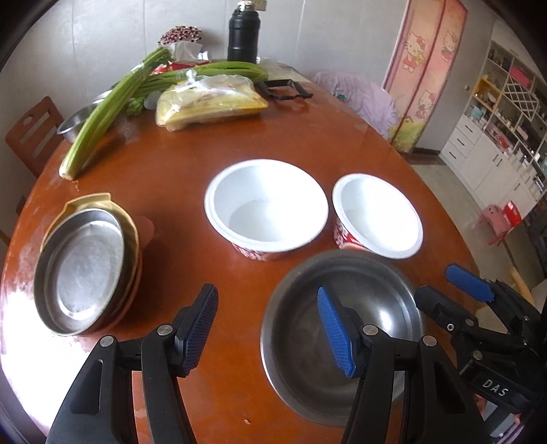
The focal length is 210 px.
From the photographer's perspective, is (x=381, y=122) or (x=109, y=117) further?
(x=381, y=122)

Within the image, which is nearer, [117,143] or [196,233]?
[196,233]

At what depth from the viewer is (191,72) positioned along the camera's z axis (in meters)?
0.306

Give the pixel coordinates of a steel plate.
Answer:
[85, 266]

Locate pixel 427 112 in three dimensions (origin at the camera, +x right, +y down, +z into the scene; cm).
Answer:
(158.0, -121.2, 140.4)

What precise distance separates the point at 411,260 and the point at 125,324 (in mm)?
335

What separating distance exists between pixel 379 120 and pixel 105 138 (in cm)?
133.2

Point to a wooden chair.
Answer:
(34, 133)

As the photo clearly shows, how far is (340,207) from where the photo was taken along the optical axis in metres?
0.188

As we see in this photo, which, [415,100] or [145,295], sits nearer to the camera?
[145,295]

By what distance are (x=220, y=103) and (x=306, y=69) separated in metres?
1.004

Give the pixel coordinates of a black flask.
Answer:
(243, 34)

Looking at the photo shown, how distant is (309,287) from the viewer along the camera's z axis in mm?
164

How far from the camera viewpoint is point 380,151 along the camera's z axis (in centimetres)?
36.9

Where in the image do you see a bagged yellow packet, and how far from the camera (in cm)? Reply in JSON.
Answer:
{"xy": [212, 102], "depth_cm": 31.8}

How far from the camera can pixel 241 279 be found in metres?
0.197

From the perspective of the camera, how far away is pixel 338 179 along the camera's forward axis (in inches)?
11.61

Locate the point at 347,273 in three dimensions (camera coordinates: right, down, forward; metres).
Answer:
(0.066, 0.034, 0.169)

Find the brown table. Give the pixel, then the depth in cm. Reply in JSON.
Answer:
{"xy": [191, 154], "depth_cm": 29.8}

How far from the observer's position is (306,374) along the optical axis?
0.146m

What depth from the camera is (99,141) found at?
0.288 m

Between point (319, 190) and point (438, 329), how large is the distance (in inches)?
8.81

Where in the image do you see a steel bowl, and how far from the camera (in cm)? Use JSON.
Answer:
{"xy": [301, 345], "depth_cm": 16.0}
